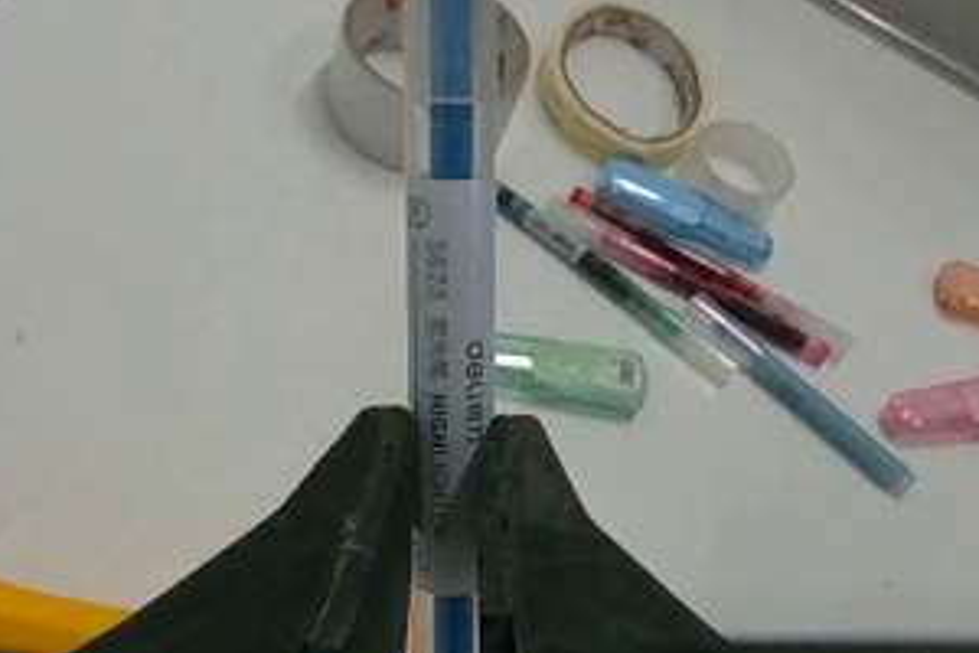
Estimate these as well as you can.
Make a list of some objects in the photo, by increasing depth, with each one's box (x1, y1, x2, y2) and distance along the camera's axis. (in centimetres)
green highlighter: [496, 333, 649, 421]; 50.7 cm
red pen: [568, 189, 852, 369]; 55.8 cm
blue highlighter: [597, 160, 773, 271]; 57.3 cm
clear tape roll: [538, 7, 708, 167]; 59.2 cm
clear tape roll: [679, 121, 796, 222]; 61.6 cm

